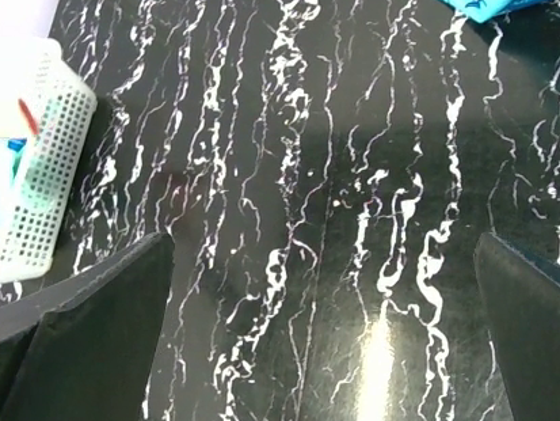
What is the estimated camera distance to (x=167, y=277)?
149 mm

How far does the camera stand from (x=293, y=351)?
55.2 centimetres

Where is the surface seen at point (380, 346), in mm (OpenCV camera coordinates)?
(96, 128, 505)

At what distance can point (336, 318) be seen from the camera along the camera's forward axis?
53.5cm

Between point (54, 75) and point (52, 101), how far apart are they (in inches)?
1.34

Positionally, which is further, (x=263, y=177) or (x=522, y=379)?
(x=263, y=177)

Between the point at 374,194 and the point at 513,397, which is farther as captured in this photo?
the point at 374,194

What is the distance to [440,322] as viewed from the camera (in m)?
0.480

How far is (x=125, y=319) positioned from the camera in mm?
119

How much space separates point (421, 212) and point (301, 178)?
0.145m

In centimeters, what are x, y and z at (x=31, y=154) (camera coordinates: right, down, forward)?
(-31.4, -7.3, 69.9)

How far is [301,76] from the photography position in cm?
62.6

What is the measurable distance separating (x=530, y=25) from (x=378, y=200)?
230mm

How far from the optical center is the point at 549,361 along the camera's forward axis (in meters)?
0.098

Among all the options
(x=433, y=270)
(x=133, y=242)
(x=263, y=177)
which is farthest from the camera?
(x=133, y=242)

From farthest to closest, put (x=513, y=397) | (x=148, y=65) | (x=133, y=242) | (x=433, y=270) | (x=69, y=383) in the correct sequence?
(x=148, y=65) > (x=133, y=242) > (x=433, y=270) > (x=513, y=397) > (x=69, y=383)

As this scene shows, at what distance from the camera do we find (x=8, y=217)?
2.264 ft

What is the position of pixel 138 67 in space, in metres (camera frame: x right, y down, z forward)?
(-0.205, -0.210, 0.786)

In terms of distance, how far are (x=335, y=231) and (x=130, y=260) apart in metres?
0.444

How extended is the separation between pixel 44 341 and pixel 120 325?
29mm

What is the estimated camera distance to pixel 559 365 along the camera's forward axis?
93mm

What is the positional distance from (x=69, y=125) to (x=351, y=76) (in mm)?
414

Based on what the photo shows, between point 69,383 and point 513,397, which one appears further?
point 513,397
